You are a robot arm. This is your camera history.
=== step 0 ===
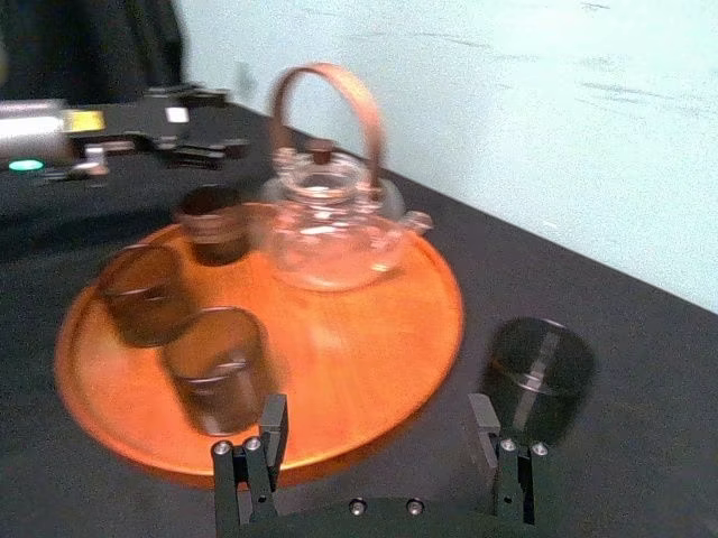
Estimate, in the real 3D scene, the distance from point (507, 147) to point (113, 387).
As the crow flies, point (507, 147) to point (113, 387) is 443 mm.
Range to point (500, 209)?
The z-distance from the camera to point (500, 209) is 528 mm.
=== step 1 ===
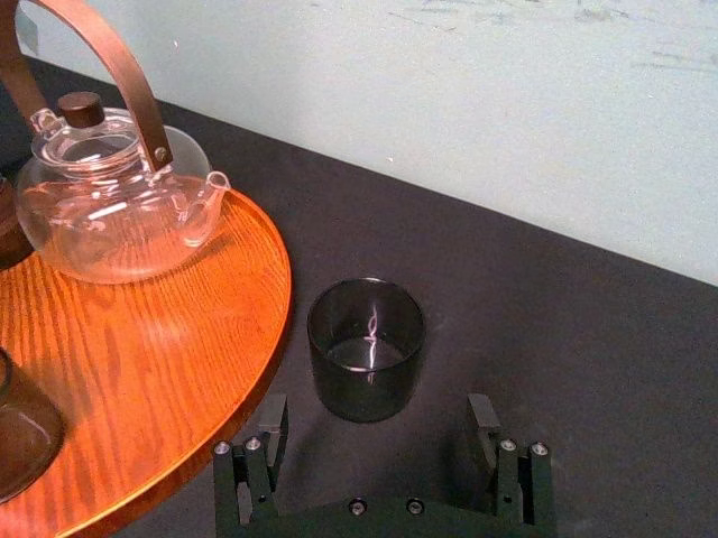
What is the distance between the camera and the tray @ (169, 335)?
Looking through the camera, the tray @ (169, 335) is about 307 mm away.
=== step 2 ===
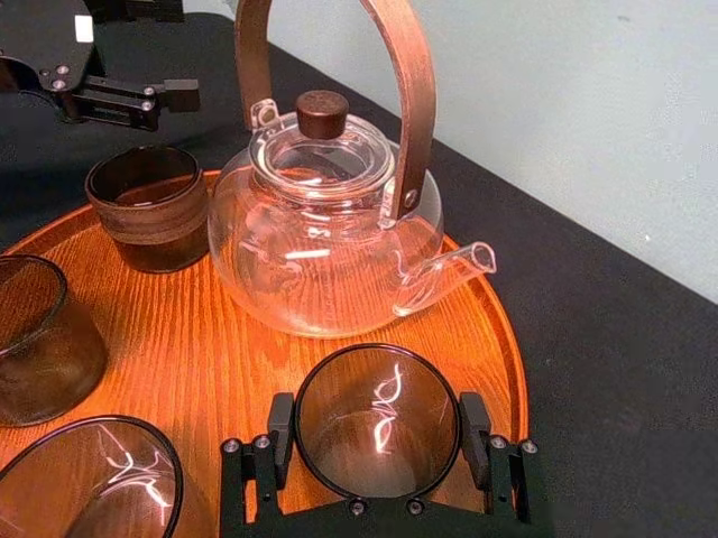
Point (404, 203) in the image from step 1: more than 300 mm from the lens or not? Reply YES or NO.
YES
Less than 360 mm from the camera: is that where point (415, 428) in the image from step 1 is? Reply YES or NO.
YES
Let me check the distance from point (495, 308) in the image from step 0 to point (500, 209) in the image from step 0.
The 3D distance between point (495, 308) in the image from step 0 and point (500, 209) in the image from step 0 comes to 179 mm.
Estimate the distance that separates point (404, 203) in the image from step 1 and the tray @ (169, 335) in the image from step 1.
Straight-line distance, point (404, 203) in the image from step 1 to the tray @ (169, 335) in the image from step 1: 237 mm.
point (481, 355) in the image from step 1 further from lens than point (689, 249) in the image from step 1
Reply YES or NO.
NO
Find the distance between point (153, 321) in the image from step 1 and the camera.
Along the camera's viewing axis, point (153, 321) in the image from step 1 is 316 mm out.
